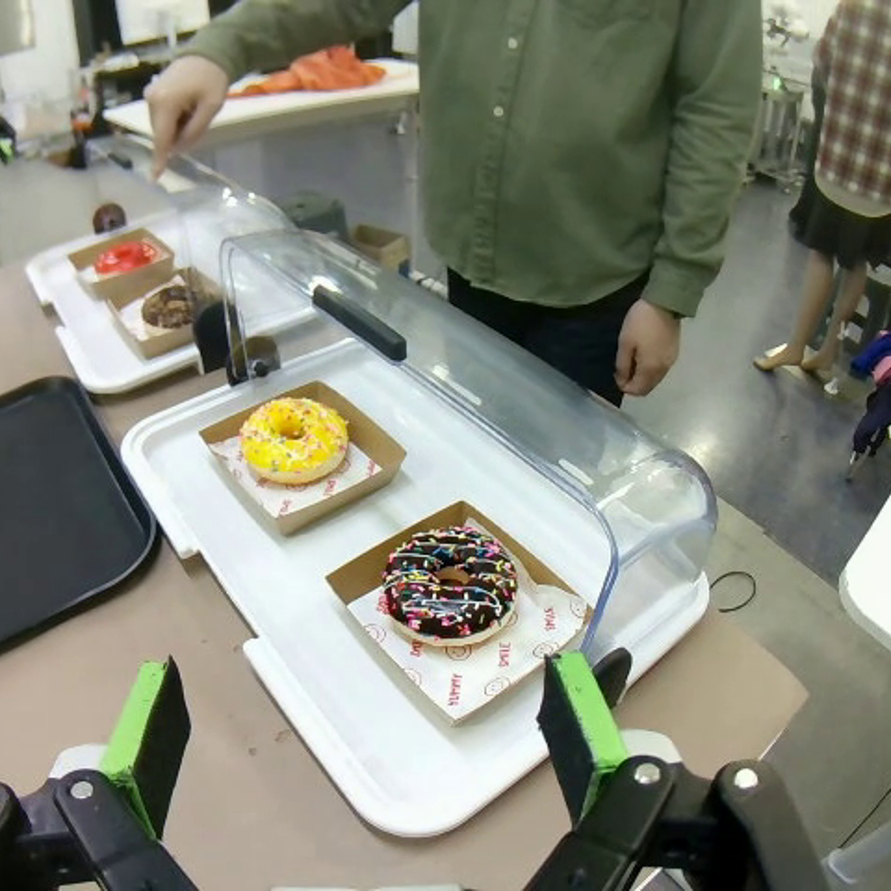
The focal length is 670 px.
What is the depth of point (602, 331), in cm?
74.8
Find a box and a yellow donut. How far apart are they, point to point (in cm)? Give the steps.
Box: pixel (117, 288), depth ≈ 84.2 cm
Yellow donut: pixel (296, 437), depth ≈ 58.4 cm
Offset in the image plane ≈ 36.6 cm
Depth offset = 84.2 − 58.4 = 25.8 cm
Total distance = √(offset in the image plane² + depth offset²) = √(36.6² + 25.8²) = 44.8 cm
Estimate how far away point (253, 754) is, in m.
0.39
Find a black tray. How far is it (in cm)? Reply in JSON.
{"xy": [15, 518], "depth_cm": 54.5}
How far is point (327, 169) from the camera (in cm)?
252.1
